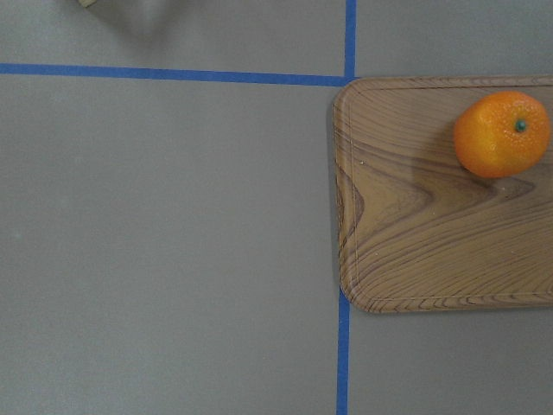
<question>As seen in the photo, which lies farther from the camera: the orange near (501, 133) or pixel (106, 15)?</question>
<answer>Pixel (106, 15).</answer>
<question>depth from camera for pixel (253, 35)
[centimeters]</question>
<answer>38.5 cm.</answer>
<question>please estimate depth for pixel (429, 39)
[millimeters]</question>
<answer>388 mm.</answer>
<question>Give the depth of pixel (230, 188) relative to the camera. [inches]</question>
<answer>14.8 in.</answer>
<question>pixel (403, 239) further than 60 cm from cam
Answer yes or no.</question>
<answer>No.</answer>
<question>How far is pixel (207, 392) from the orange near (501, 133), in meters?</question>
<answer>0.333 m.</answer>
